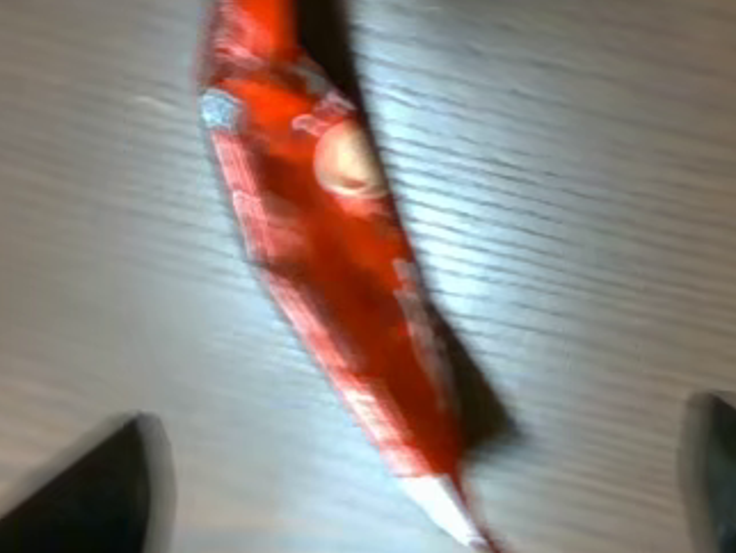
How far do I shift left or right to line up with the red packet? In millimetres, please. left 17
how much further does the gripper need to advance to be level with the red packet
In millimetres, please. 60
